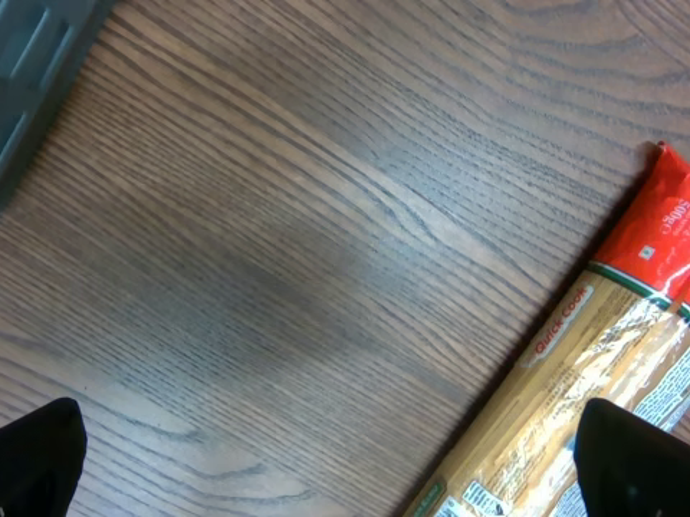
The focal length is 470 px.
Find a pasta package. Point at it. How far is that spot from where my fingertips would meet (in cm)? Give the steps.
Where the fingertips would meet: pixel (319, 425), depth ≈ 9.5 cm
Pasta package: pixel (669, 299), depth ≈ 21.7 cm
Ahead = object depth − fingertip depth = 21.7 − 9.5 = 12.2 cm
Right of the fingertips ≈ 16.3 cm
Down from the fingertips ≈ -1.5 cm
Straight-line distance = √(ahead² + right² + down²) = √(12.2² + 16.3² + (-1.5)²) = 20.4 cm
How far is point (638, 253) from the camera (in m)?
0.219
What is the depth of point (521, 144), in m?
0.230
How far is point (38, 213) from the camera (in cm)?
22.2
